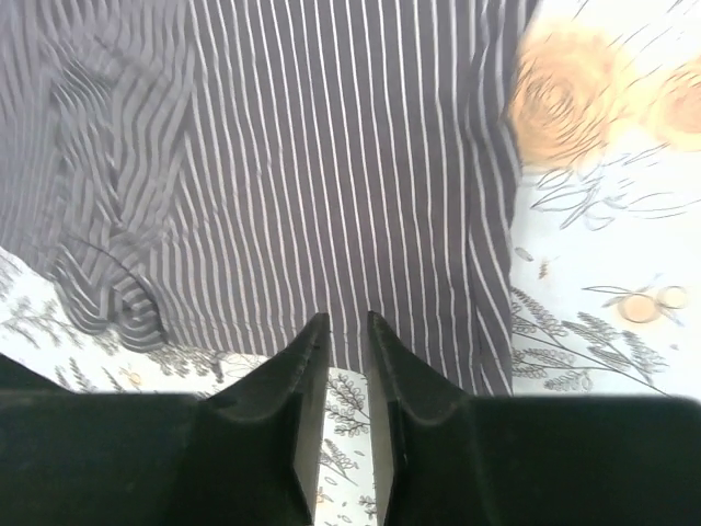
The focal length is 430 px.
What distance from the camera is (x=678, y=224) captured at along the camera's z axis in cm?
13.9

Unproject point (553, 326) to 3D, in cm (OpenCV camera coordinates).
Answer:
(7.7, 2.2, 16.2)

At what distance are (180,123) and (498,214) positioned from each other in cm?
14.8

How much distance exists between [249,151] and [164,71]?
0.183 ft

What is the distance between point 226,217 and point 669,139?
0.175m

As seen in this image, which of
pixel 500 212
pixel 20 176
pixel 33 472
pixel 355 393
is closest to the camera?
pixel 33 472

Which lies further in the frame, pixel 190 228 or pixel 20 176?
pixel 20 176

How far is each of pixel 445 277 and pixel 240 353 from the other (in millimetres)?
115

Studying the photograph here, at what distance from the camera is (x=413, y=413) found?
0.063 m

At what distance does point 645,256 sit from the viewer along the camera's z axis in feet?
0.474

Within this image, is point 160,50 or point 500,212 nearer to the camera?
point 500,212

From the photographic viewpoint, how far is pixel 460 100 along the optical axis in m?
0.153

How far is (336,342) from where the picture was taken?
0.653 feet

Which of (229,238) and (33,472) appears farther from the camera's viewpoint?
(229,238)

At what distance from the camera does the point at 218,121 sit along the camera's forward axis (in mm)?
192

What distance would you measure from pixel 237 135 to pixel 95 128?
8.7 cm

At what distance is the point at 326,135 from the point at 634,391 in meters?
0.153

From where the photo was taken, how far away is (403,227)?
0.173 metres

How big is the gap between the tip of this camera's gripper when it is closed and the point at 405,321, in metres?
0.043

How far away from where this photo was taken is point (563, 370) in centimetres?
16.5

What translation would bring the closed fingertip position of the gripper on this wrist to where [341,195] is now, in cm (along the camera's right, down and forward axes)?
(-0.3, -4.9, 3.0)

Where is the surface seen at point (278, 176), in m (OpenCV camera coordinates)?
(-0.031, -0.040, 0.188)

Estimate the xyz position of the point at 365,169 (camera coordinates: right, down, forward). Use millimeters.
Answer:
(6, -40, 173)

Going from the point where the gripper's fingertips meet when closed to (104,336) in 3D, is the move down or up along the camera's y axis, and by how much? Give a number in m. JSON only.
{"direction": "down", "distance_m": 0.023}

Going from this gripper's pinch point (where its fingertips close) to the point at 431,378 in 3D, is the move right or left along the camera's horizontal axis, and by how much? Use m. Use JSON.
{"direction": "right", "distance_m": 0.018}

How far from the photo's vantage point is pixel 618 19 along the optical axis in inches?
5.14

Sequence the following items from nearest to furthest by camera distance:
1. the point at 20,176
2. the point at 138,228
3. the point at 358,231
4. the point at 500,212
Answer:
the point at 500,212 → the point at 358,231 → the point at 138,228 → the point at 20,176
